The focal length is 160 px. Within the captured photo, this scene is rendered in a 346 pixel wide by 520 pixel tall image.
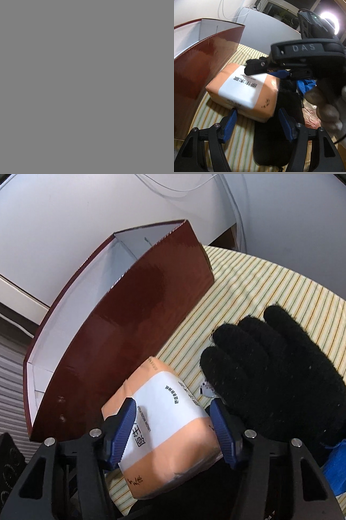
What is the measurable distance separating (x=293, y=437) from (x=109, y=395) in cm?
19.1

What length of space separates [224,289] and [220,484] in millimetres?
212

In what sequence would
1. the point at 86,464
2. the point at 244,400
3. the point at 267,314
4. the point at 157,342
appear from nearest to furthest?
the point at 86,464, the point at 244,400, the point at 267,314, the point at 157,342

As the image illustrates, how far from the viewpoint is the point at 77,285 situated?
24.4 centimetres

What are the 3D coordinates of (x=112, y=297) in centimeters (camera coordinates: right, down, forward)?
(-5.0, -4.2, 12.8)

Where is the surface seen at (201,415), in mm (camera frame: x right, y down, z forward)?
(19, 45, 101)

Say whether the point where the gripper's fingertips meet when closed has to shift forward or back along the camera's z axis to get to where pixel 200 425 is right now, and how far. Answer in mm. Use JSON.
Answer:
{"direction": "back", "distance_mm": 32}

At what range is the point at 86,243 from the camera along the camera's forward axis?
0.24 m

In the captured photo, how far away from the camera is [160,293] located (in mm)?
160

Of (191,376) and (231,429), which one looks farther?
(191,376)

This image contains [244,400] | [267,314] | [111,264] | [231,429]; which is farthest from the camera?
[111,264]

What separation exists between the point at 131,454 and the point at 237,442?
0.09m

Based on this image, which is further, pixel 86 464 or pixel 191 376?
pixel 191 376

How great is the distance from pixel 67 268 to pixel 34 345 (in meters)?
0.16

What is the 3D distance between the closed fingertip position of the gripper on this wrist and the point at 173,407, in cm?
1.8

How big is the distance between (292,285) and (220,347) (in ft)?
0.44

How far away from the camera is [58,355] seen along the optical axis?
0.889 ft

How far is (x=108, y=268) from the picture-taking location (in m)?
0.27

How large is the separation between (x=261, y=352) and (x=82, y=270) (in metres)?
0.29

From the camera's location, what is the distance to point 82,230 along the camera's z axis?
0.22 metres

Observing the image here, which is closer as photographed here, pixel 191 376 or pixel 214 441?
pixel 214 441

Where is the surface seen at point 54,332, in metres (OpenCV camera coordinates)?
(-0.220, -0.031, 0.249)

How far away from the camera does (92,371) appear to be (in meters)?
0.15

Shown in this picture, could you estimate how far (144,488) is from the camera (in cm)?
8.3

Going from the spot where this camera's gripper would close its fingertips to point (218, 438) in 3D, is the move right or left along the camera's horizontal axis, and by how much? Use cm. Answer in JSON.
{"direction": "right", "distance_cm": 2.5}

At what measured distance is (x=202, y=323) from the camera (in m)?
0.19

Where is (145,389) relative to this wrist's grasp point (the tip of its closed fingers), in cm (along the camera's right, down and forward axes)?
(-2.4, -1.0, 0.7)
